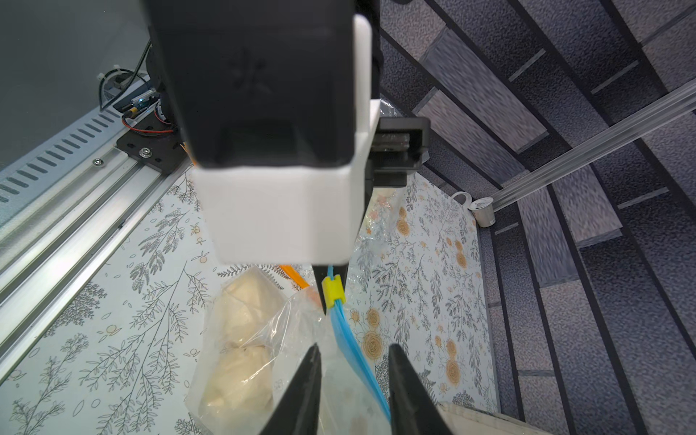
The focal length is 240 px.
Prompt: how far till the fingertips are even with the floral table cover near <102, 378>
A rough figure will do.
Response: 9 cm

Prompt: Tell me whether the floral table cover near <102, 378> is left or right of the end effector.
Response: Left

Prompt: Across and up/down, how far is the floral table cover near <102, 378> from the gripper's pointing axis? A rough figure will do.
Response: Left 25 cm, then down 15 cm

